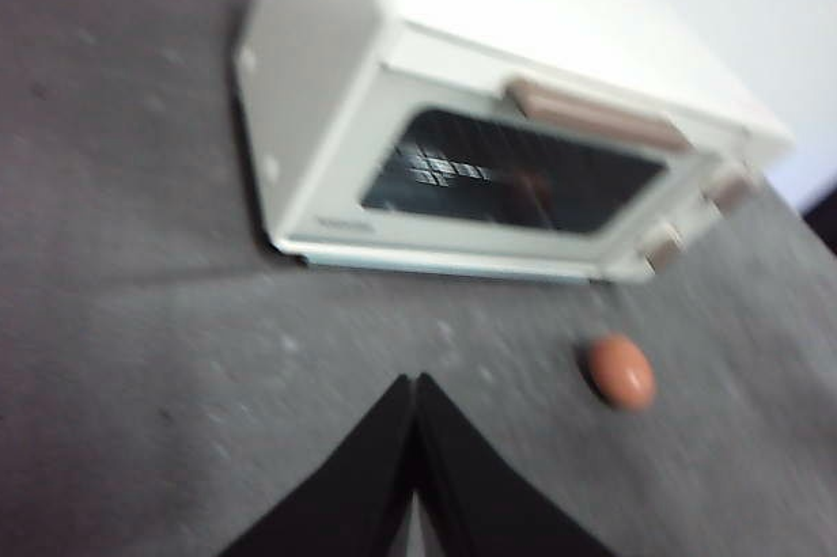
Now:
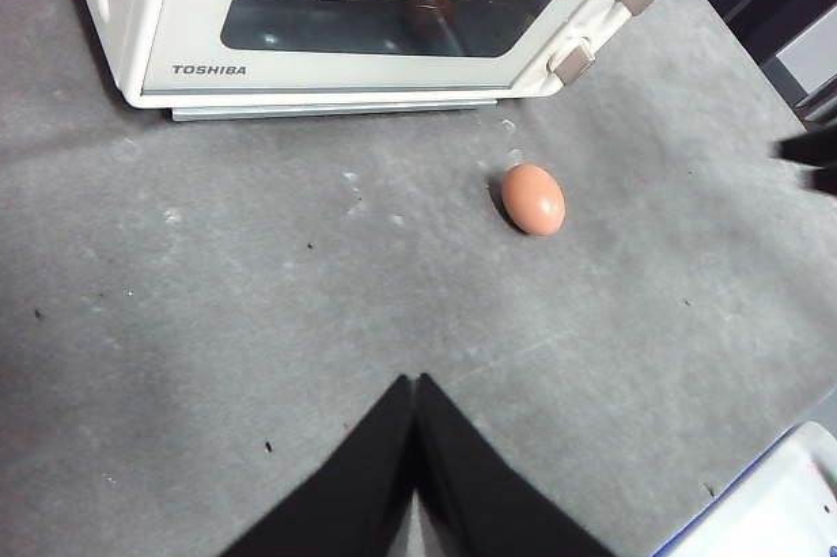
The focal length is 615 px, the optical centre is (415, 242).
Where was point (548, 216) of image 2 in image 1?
[636, 389]
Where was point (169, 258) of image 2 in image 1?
[281, 381]
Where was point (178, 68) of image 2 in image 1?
[319, 221]
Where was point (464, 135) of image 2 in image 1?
[552, 304]
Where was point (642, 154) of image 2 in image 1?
[732, 344]
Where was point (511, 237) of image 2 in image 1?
[597, 406]
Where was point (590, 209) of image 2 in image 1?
[678, 392]
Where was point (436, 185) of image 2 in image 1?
[524, 347]
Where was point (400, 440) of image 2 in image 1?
on the gripper
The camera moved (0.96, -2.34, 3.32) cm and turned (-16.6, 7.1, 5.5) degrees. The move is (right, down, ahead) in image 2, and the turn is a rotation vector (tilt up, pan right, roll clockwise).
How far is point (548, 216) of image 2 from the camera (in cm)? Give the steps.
In image 1: (636, 389)
Lens distortion: small
With the camera's turn undone = (636, 389) rotated by (16.6, -7.1, -5.5) degrees = (553, 189)
Parallax in y = 189 - 216 = -27 px
Pixels from centre = 189 - 242 = -53 px
Depth = (focal length · move down - pixels from centre · move ahead) / parallax = (615 · (-2.34) - (-53) · 3.32) / (-27) = (-1439.1 - (-175.96)) / (-27) = -1263.14 / (-27) = 46.8 cm
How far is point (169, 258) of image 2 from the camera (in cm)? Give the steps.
In image 1: (281, 381)
Lens distortion: small
With the camera's turn undone = (281, 381) rotated by (16.6, -7.1, -5.5) degrees = (208, 218)
Parallax in y = 218 - 258 = -40 px
Pixels from centre = 218 - 242 = -24 px
Depth = (focal length · move down - pixels from centre · move ahead) / parallax = (615 · (-2.34) - (-24) · 3.32) / (-40) = (-1439.1 - (-79.68)) / (-40) = -1359.42 / (-40) = 34.0 cm
